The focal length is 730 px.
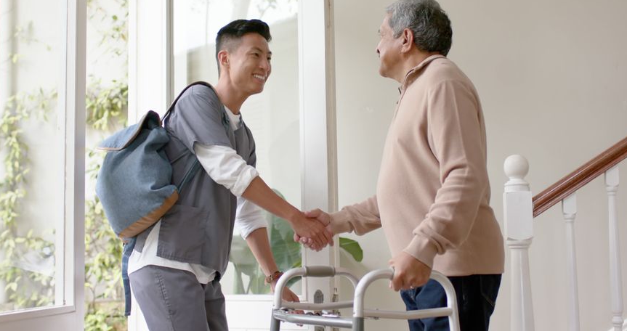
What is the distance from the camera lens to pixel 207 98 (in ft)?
6.46

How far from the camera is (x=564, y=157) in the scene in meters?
3.35

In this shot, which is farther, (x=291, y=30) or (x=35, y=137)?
(x=291, y=30)

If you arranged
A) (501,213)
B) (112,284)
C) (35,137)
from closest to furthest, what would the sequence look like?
(35,137)
(501,213)
(112,284)

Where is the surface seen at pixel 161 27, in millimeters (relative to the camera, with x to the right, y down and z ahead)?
(-560, -510, 2687)

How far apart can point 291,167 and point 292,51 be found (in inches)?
15.7

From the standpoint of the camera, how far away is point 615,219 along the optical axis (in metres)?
2.70

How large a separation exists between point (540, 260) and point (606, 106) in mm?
764

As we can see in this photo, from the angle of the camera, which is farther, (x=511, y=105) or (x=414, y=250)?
(x=511, y=105)

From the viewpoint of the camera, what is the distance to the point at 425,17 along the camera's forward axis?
1.86 meters

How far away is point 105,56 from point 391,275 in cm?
334

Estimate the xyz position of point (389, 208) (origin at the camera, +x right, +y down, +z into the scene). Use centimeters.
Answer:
(18, 10, 179)

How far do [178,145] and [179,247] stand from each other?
28 centimetres

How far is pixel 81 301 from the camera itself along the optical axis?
2.17 meters

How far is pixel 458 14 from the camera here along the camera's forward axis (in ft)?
11.2

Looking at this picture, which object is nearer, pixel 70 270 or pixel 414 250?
pixel 414 250

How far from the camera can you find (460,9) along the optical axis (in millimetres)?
3403

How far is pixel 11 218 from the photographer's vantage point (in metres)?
1.90

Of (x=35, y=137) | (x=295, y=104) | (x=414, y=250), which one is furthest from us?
(x=295, y=104)

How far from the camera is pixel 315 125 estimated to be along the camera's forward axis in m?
2.45

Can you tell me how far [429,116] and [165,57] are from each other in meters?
1.30

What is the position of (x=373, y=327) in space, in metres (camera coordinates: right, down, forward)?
(0.27, 0.73, 3.31)

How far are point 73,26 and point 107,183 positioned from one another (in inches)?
23.7
